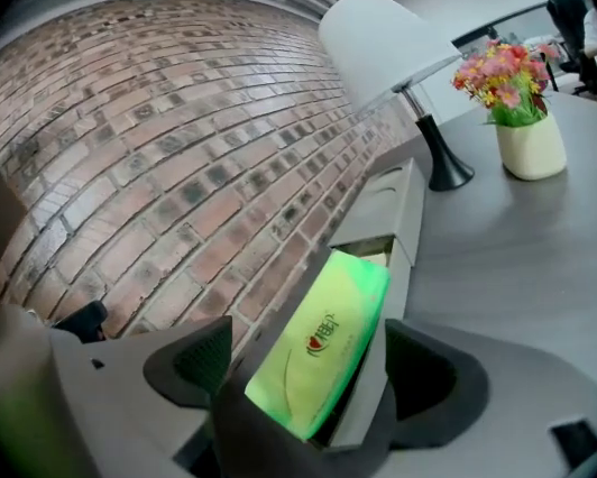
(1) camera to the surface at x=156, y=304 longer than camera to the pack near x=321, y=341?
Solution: yes
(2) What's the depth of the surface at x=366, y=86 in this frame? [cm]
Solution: Depth: 19 cm.
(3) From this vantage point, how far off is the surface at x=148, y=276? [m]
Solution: 0.23 m or so.
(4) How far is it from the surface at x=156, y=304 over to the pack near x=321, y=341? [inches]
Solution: About 11 in apart.
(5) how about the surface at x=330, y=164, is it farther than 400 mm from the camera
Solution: yes
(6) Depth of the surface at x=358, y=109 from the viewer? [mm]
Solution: 239 mm, roughly.
